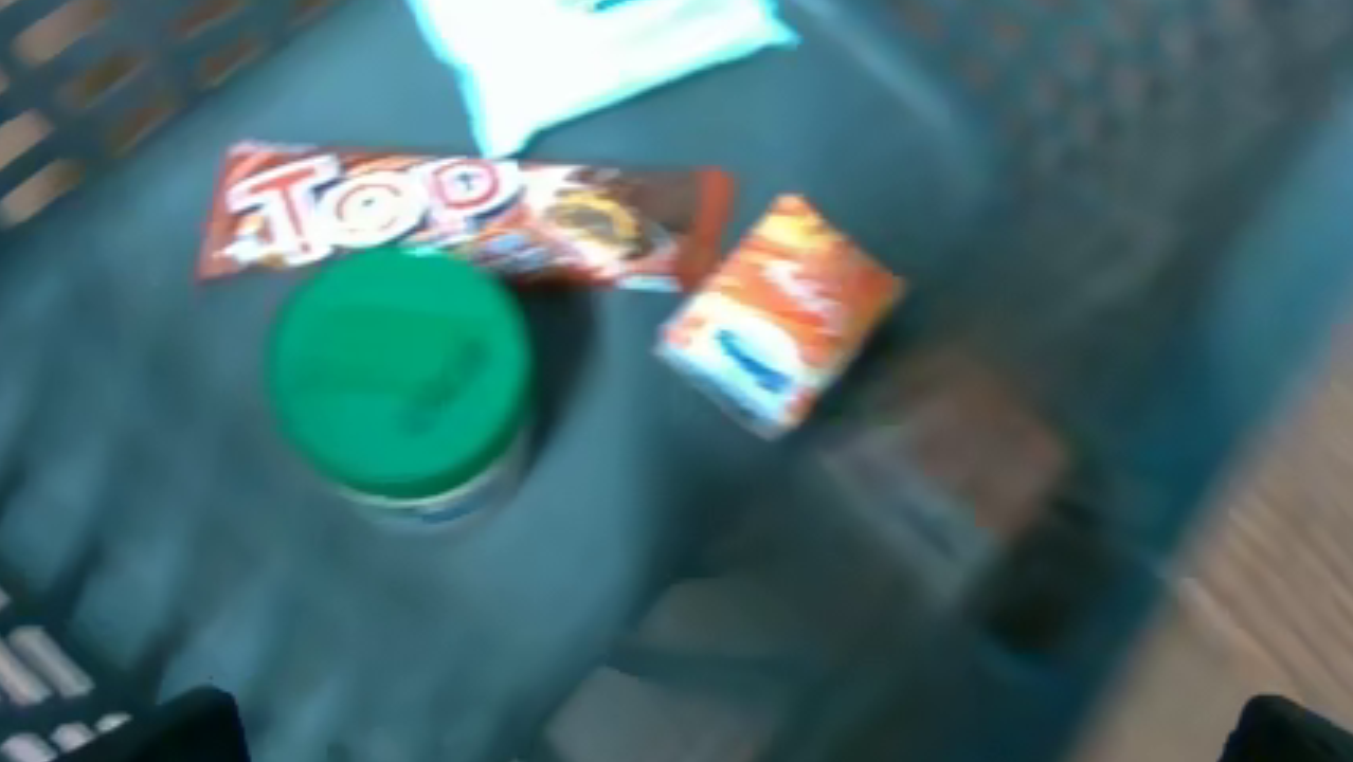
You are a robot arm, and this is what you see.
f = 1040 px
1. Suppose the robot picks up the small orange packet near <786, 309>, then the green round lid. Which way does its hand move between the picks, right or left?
Left.
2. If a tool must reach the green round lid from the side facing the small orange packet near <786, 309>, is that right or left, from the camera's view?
Right.
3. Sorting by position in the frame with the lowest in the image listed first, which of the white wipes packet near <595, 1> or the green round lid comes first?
The green round lid.
